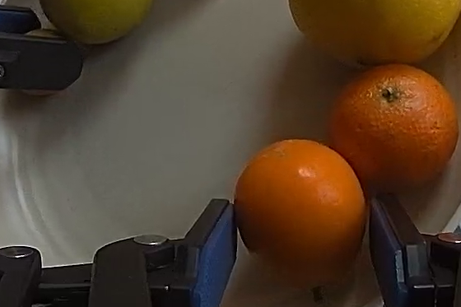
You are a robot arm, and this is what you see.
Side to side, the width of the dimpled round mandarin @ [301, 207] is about 3.3 cm.
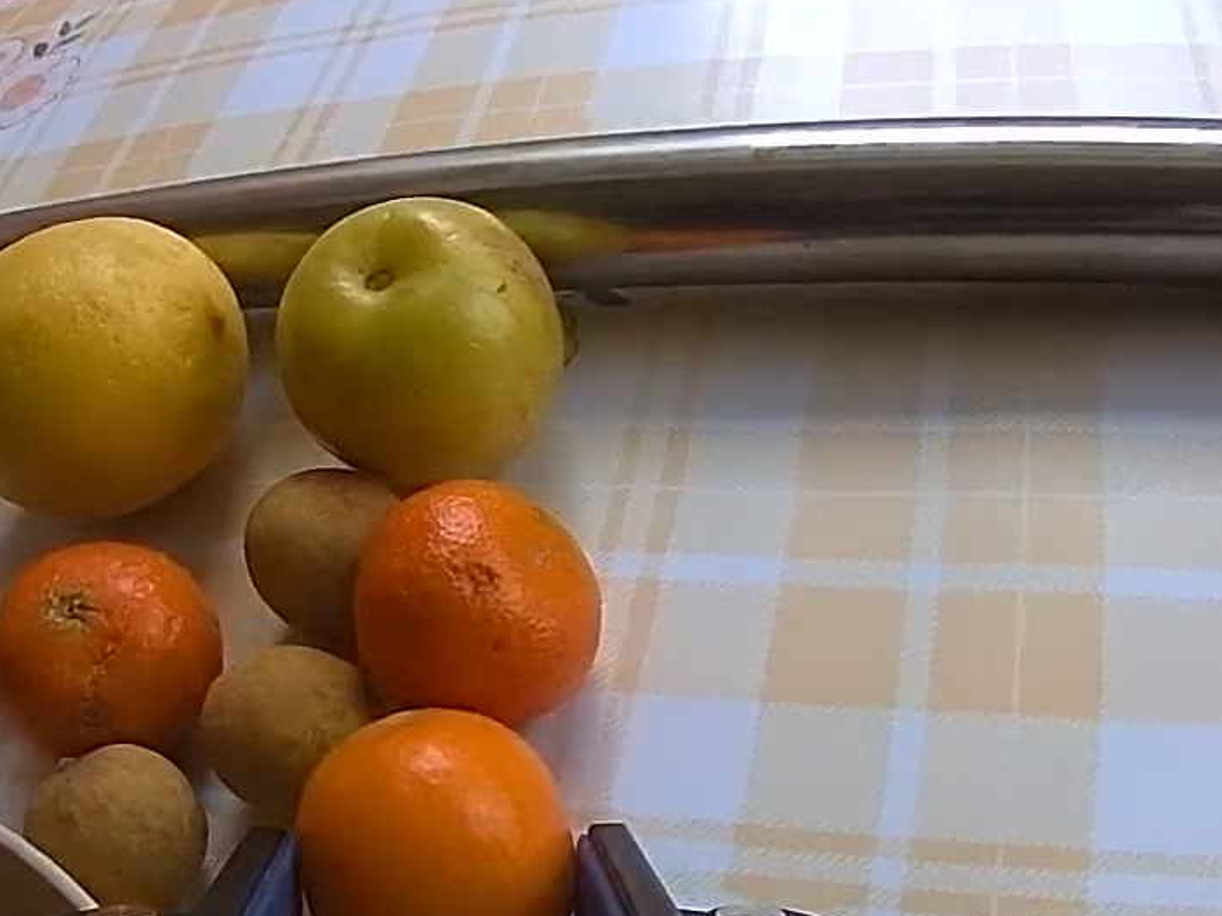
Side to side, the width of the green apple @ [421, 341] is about 4.6 cm.
